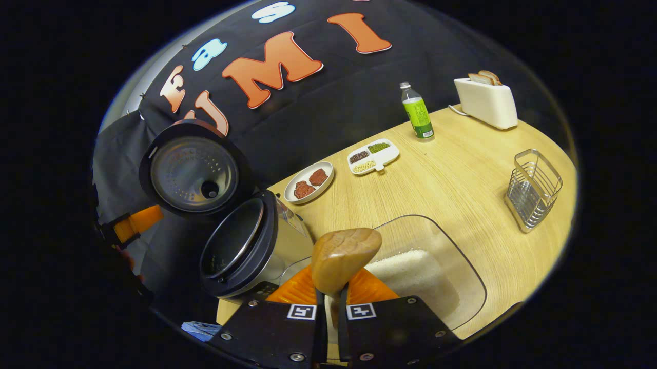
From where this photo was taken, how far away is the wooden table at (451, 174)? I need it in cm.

It's 28.9 centimeters away.

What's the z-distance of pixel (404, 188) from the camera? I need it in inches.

Somewhere near 13.5 inches.

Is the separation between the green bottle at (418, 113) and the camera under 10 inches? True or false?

False.

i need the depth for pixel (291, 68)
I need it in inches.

The depth is 17.4 inches.

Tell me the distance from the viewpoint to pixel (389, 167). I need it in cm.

I'd say 43.4 centimeters.

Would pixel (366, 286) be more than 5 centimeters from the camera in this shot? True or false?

True.

